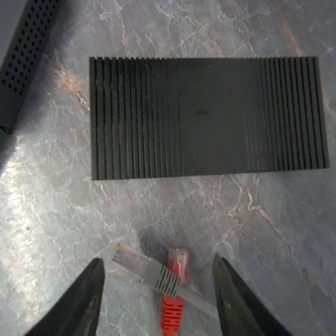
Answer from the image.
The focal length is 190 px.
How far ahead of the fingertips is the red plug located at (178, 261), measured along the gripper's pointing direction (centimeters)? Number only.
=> 1.9
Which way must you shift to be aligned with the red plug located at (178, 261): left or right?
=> right
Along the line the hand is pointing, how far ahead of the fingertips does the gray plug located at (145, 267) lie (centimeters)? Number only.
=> 0.8
